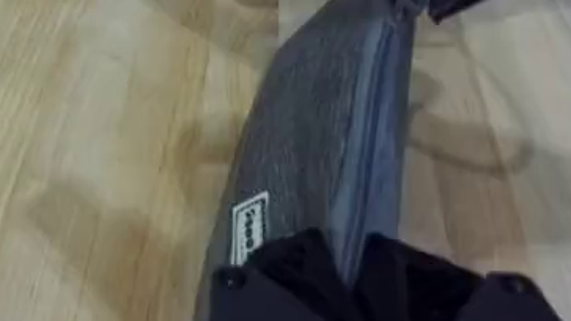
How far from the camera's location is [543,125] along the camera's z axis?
397mm

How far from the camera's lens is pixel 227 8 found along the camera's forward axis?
40.5 centimetres

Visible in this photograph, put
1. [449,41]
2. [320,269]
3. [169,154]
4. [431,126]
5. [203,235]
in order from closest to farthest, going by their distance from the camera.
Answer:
[320,269] < [203,235] < [169,154] < [431,126] < [449,41]

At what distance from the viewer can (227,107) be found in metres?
0.344

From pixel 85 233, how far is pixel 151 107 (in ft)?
0.307

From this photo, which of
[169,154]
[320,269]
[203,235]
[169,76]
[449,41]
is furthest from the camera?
[449,41]

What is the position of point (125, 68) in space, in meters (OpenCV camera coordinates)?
(-0.098, -0.057, 0.345)

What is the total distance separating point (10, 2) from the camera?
1.181 ft

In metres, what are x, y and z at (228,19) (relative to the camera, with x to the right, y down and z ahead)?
(-0.040, -0.096, 0.398)

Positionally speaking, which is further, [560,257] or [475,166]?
[475,166]

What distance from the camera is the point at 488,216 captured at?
1.102 ft

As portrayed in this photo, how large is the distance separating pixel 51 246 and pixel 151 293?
54 millimetres

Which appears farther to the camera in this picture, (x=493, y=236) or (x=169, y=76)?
(x=169, y=76)

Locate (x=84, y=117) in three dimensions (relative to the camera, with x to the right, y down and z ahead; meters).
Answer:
(-0.113, -0.025, 0.313)

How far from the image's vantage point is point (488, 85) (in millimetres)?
412

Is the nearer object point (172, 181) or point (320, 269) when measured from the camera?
point (320, 269)

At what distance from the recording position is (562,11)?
0.493 m

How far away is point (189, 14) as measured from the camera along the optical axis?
392mm

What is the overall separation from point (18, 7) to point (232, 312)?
311 millimetres

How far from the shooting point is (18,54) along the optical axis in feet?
1.088

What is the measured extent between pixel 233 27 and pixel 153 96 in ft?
0.289

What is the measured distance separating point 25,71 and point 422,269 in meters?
0.268

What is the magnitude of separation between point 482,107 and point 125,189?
238 mm
